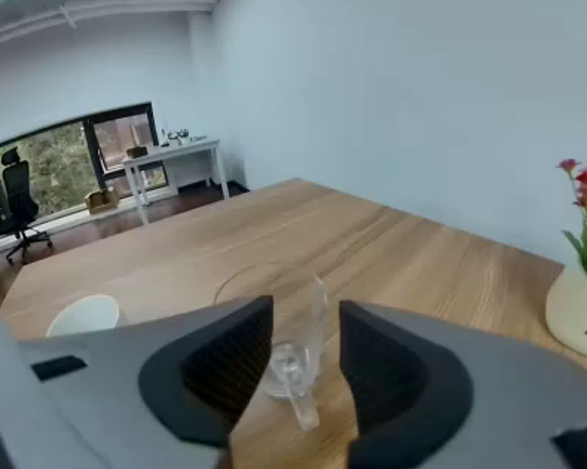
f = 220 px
how far away is pixel (x=256, y=312) from the camera in this shot
9.9 centimeters

Can you measure pixel (x=332, y=31) to pixel (x=283, y=217)?
111.0 centimeters

distance from camera to pixel (x=332, y=31)?
86.6 centimeters

In terms of depth, which comes first from the camera: pixel (x=186, y=82) or pixel (x=225, y=340)?
pixel (x=225, y=340)

Work out how far pixel (x=283, y=217) is from the camera's viewpoint.
49.1 centimeters

From the camera's point of view, is pixel (x=226, y=205) or pixel (x=422, y=371) farther away?
pixel (x=226, y=205)

How distant is pixel (x=225, y=340) from pixel (x=226, y=205)?
53.5 centimeters

